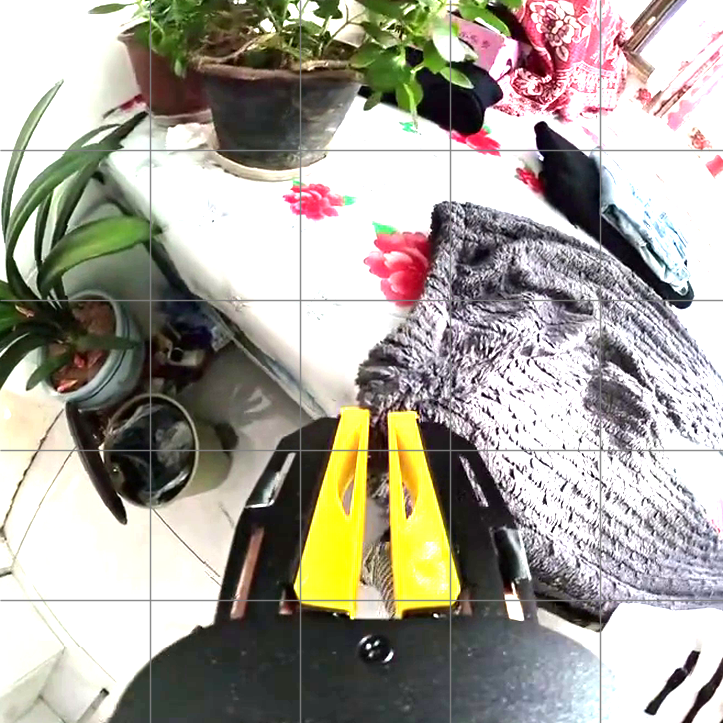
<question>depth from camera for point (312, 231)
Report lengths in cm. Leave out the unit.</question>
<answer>34.7</answer>
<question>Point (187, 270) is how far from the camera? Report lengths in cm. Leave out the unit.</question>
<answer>37.6</answer>
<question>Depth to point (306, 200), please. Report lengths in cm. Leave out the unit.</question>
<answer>36.5</answer>
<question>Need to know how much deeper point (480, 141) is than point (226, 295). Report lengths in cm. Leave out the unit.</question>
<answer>16.4</answer>
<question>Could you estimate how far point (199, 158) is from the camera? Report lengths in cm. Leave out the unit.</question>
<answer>36.6</answer>
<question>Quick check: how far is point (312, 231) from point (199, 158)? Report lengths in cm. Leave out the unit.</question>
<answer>23.0</answer>
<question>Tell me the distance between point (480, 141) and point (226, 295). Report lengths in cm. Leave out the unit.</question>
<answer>55.3</answer>
